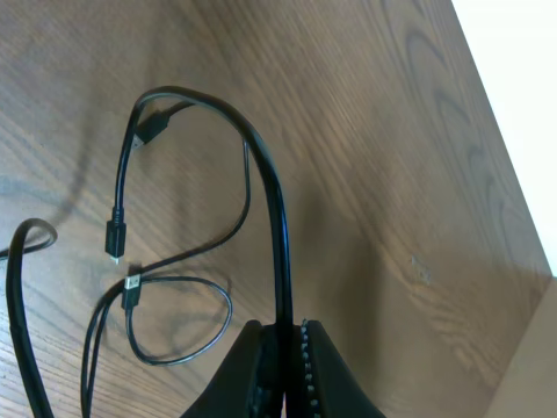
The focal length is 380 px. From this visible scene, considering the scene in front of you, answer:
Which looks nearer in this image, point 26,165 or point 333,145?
point 26,165

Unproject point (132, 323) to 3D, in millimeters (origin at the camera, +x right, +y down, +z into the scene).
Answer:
(-137, 108, 355)

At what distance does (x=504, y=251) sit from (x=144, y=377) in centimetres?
71.2

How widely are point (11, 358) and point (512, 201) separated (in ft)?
2.687

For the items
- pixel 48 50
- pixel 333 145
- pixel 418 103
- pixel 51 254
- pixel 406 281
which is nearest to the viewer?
pixel 48 50

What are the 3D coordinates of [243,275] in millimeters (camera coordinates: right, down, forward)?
(-39, 73, 415)

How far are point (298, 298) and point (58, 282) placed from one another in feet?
0.862

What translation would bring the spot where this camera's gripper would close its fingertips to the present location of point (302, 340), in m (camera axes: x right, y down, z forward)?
(0.005, -0.004, -0.011)

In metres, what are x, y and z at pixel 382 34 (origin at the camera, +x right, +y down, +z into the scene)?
(0.130, -0.219, 0.468)

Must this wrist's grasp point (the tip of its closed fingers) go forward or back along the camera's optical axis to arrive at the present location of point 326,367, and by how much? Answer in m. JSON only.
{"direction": "back", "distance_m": 0.026}

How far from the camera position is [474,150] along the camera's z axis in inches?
24.74

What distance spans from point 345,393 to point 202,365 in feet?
1.253

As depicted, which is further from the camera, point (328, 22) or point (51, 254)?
point (328, 22)

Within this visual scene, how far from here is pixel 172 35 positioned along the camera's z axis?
1.086ft

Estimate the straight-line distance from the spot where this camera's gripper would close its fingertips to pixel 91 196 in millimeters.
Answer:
276

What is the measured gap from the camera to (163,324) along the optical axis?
0.373 m

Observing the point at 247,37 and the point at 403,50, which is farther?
the point at 403,50

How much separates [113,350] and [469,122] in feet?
1.952

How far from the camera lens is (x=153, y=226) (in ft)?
1.151

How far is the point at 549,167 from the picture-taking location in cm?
66.6

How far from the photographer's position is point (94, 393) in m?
0.347

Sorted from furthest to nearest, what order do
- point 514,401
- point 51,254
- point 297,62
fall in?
point 514,401, point 297,62, point 51,254

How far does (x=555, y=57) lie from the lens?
50.8 cm

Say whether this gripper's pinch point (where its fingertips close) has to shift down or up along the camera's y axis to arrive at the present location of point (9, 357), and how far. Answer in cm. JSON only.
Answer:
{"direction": "down", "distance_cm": 8.6}

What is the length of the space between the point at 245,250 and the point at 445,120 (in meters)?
0.377

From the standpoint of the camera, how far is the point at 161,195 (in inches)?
13.78

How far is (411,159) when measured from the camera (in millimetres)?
542
